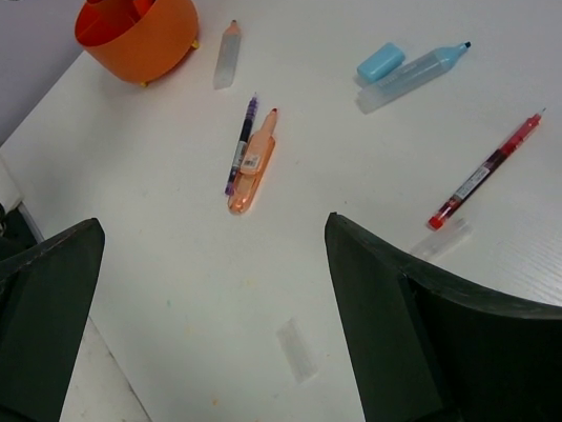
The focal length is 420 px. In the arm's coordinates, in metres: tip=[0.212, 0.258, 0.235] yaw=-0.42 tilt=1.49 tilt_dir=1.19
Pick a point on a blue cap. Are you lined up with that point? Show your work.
Blue cap: pixel (390, 56)
Where the gripper would land, going straight down: (355, 341)
Error right in the picture ≈ 0.084 m
Error up in the picture ≈ 0.234 m
Picture right, in the arm's axes = (cos(yaw), sin(yaw)) = (cos(-0.42), sin(-0.42)) = (0.913, -0.408)
Picture up, in the arm's axes = (-sin(yaw), cos(yaw)) = (0.408, 0.913)
Move = error right · picture right + error up · picture up = 0.084 · (0.913, -0.408) + 0.234 · (0.408, 0.913) = (0.172, 0.179) m
Goal = tip + move = (0.212, 0.258) + (0.172, 0.179) = (0.384, 0.437) m
Length of the move = √(0.172² + 0.179²) = 0.248 m
Lined up (within 0.02 m)? 0.248 ≥ 0.02, so no
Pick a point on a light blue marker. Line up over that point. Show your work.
Light blue marker: pixel (441, 59)
Where the gripper would land, going straight down: (355, 341)
Error right in the picture ≈ 0.122 m
Error up in the picture ≈ 0.214 m
Picture right, in the arm's axes = (cos(yaw), sin(yaw)) = (cos(-0.42), sin(-0.42)) = (0.913, -0.408)
Picture up, in the arm's axes = (-sin(yaw), cos(yaw)) = (0.408, 0.913)
Move = error right · picture right + error up · picture up = 0.122 · (0.913, -0.408) + 0.214 · (0.408, 0.913) = (0.199, 0.146) m
Goal = tip + move = (0.212, 0.258) + (0.199, 0.146) = (0.411, 0.404) m
Length of the move = √(0.199² + 0.146²) = 0.247 m
Lined up to begin with (within 0.02 m)? 0.247 ≥ 0.02, so no
